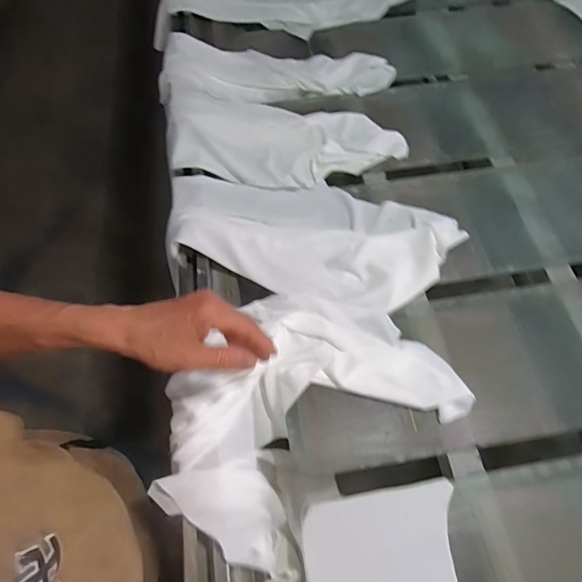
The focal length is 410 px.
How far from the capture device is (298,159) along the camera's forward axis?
706 mm

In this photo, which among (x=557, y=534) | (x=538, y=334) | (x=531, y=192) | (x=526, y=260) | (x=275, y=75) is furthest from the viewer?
(x=275, y=75)

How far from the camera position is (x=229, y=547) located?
40.7 cm

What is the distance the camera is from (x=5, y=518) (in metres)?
0.233

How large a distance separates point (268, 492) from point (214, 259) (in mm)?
314

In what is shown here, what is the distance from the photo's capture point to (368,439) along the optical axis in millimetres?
490

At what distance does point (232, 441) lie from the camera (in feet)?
1.579

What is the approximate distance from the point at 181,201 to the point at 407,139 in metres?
0.406

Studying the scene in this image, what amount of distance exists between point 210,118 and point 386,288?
42.8 centimetres

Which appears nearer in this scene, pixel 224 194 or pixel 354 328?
pixel 354 328

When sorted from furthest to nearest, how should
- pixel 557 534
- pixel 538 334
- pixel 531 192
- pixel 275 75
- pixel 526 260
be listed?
pixel 275 75 > pixel 531 192 > pixel 526 260 > pixel 538 334 > pixel 557 534

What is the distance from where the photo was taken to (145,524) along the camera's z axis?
1.804ft

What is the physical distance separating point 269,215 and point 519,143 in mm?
462

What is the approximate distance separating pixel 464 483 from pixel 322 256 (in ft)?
1.139

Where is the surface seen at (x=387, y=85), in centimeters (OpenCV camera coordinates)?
(18.6, -39.5, 81.5)

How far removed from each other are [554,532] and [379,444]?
8.27 inches

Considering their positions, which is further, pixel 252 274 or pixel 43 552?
pixel 252 274

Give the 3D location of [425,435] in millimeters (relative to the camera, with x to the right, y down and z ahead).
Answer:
(164, 176, 491)

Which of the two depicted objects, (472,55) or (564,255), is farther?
(472,55)

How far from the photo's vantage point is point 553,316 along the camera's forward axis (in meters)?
0.557

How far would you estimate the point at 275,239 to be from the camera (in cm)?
62.3

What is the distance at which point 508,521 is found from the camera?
44.6cm

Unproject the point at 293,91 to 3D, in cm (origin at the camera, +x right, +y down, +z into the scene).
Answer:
(0.5, -37.9, 81.2)
